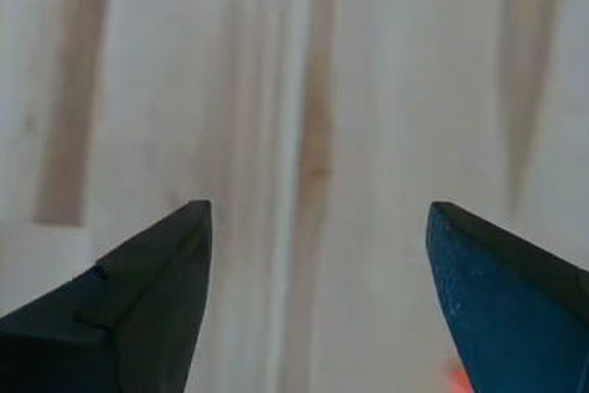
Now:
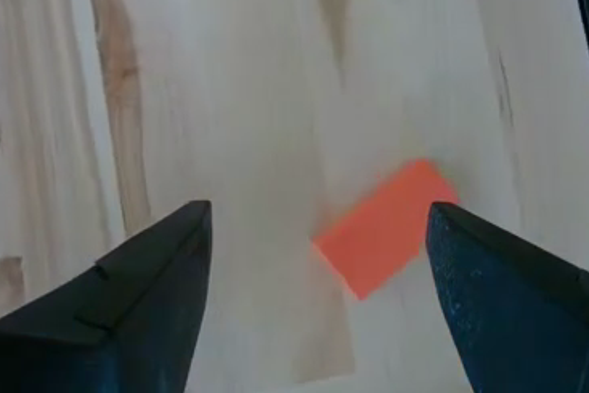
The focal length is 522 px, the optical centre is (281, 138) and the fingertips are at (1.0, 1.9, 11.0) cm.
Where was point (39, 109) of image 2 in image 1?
[228, 190]
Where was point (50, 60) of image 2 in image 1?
[249, 144]
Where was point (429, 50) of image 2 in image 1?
out of view
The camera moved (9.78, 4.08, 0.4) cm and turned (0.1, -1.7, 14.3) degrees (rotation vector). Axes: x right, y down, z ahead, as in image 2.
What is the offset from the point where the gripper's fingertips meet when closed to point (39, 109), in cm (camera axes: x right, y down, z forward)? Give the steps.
Same point in image 1: (228, 190)
Lens distortion: small
With the camera's turn undone = (228, 190) rotated by (-0.1, 1.7, -14.3) degrees = (258, 200)
Shift in x = 258 - 39 = 219 px
Pixels from centre = 258 - 281 = -23 px
Depth = (focal length * move right - pixels from centre * move ahead) / shift = (522 * 9.78 - (-23) * 0.4) / 219 = (5105.16 - (-9.2)) / 219 = 5114.36 / 219 = 23.4 cm
Right of the camera = (x - centre x) * depth / focal length = (39 - 281) * 23.4 / 522 = -10.8 cm
Down from the camera = (y - centre y) * depth / focal length = (109 - 138) * 23.4 / 522 = -1.3 cm
Offset = (right, down, depth) - fingertips = (-10.8, -1.3, 23.4) - (1.0, 1.9, 11.0) = (-11.8, -3.2, 12.4) cm
Is that point where the fingertips would close? no
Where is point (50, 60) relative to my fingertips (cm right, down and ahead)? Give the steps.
Same point in image 1: (249, 144)
Lens distortion: small
With the camera's turn undone = (249, 144) rotated by (-0.1, 1.7, -14.3) degrees = (267, 151)
Shift in x = 267 - 50 = 217 px
Pixels from centre = 267 - 281 = -14 px
Depth = (focal length * move right - pixels from centre * move ahead) / shift = (522 * 9.78 - (-14) * 0.4) / 217 = (5105.16 - (-5.6)) / 217 = 5110.76 / 217 = 23.6 cm
Right of the camera = (x - centre x) * depth / focal length = (50 - 281) * 23.6 / 522 = -10.4 cm
Down from the camera = (y - centre y) * depth / focal length = (60 - 138) * 23.6 / 522 = -3.5 cm
Offset = (right, down, depth) - fingertips = (-10.4, -3.5, 23.6) - (1.0, 1.9, 11.0) = (-11.4, -5.4, 12.6) cm
Is that point where the fingertips would close? no
